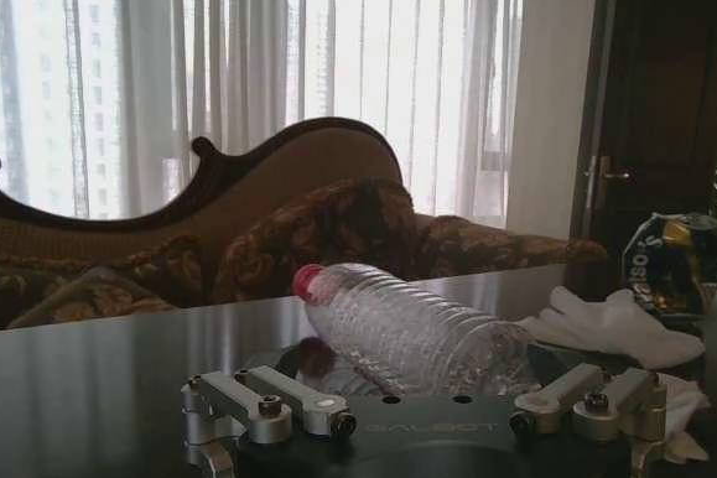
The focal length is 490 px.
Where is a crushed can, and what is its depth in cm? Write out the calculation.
Location: (674, 259)
Edge pixels: (673, 216), (673, 318)
Size in pixels = 318 − 216 = 102 px
Actual size ≈ 9.5 cm
Depth = focal length × actual size ÷ size in pixels = 490 × 9.5 ÷ 102 = 45.6 cm
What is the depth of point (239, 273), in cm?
140.5
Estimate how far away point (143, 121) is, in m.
1.983
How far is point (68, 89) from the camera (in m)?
1.830
